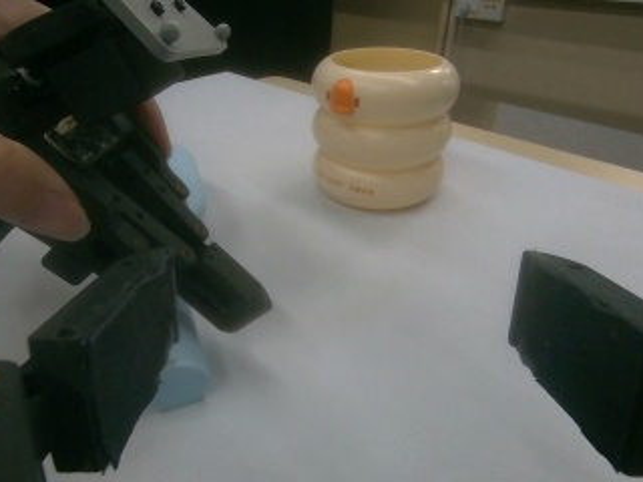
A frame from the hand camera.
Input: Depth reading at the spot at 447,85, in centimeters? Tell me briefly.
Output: 29.2 cm.
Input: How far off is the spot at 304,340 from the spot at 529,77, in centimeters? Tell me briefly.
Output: I get 163.8 cm.
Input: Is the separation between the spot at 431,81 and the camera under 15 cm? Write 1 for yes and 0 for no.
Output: 0
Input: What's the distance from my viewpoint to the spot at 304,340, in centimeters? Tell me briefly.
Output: It's roughly 22.6 cm from the lens.
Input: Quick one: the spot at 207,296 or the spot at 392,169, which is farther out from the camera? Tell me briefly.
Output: The spot at 392,169 is further.
